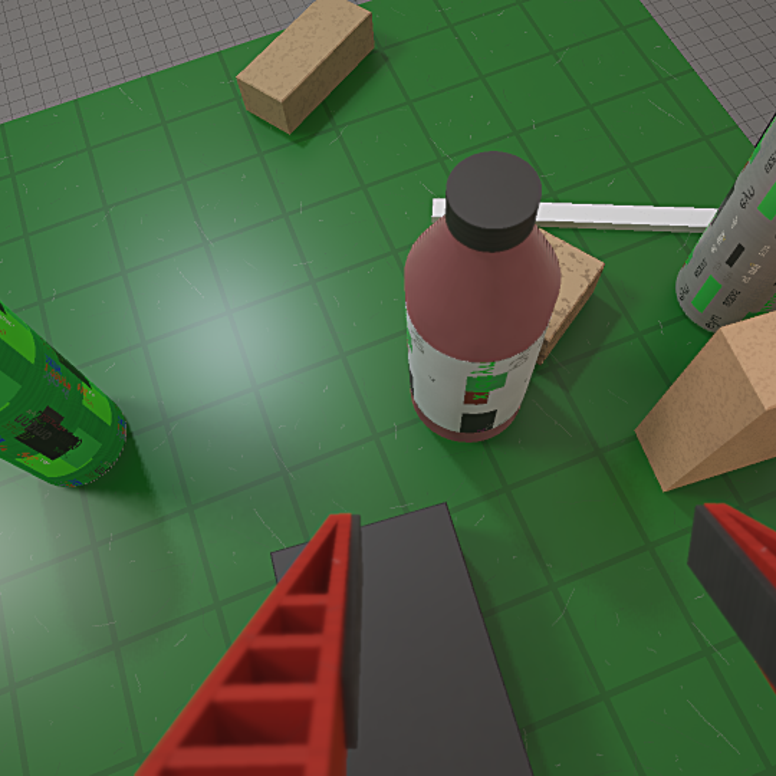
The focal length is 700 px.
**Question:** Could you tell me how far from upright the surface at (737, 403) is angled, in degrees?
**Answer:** 0 deg

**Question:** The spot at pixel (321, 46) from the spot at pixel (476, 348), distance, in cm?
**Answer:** 27.5 centimetres

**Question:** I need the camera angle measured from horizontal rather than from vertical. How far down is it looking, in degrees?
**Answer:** 67 deg

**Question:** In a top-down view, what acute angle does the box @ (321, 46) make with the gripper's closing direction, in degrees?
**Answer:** 52 deg

